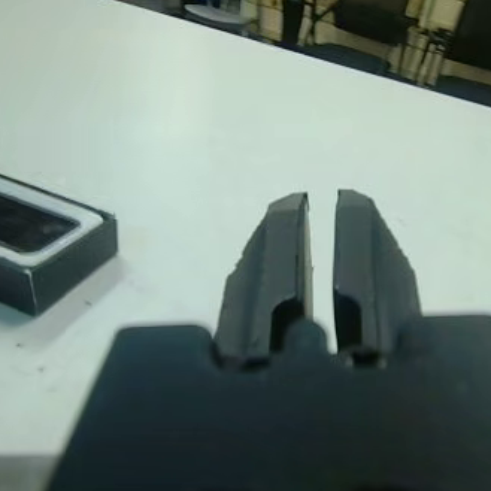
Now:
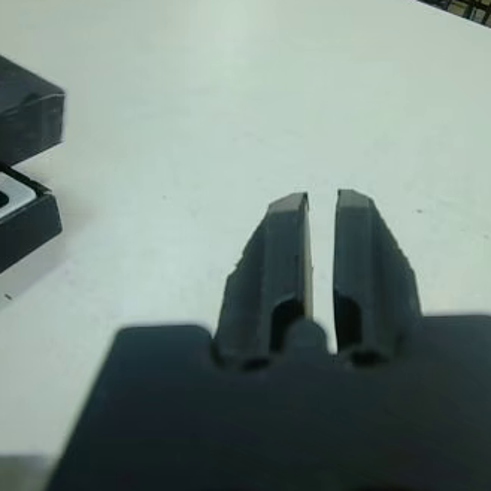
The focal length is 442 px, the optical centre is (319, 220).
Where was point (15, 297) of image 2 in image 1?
[94, 303]
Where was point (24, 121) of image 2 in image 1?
moved
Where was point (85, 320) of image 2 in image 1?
[157, 316]
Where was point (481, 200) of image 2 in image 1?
[451, 213]
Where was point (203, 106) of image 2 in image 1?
[207, 156]
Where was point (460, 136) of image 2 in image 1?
[422, 168]
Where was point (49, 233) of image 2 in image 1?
[110, 254]
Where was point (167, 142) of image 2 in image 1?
[185, 184]
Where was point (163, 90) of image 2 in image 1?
[169, 146]
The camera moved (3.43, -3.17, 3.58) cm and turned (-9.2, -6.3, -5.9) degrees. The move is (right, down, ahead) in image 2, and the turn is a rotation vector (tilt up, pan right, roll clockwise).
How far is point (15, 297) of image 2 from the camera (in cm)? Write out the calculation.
In image 1: (94, 303)
Lens distortion: small
With the camera's turn undone = (94, 303) rotated by (9.2, 6.3, 5.9) degrees = (151, 209)
Disparity in x = 151 - 15 = 136 px
Pixels from centre = 151 - 319 = -168 px
Depth = (focal length · move right - pixels from centre · move ahead) / disparity = (442 · 3.43 - (-168) · 3.58) / 136 = (1516.06 - (-601.44)) / 136 = 2117.5 / 136 = 15.6 cm
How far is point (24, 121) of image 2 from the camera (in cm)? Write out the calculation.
In image 1: it moved, so can't triangulate
Depth by eye ≈ 15.3 cm
